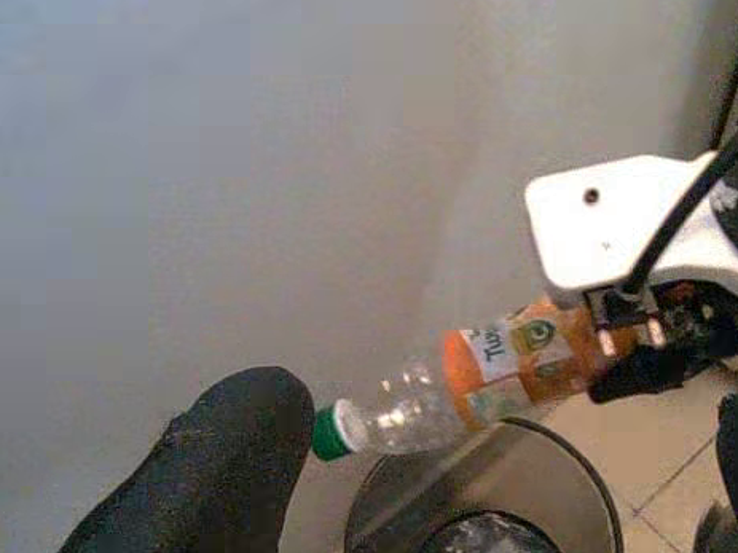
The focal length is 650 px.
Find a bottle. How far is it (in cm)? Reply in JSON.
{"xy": [537, 356], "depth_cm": 28.0}
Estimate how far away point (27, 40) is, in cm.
24.7
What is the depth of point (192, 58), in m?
0.29
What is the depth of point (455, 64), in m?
0.41
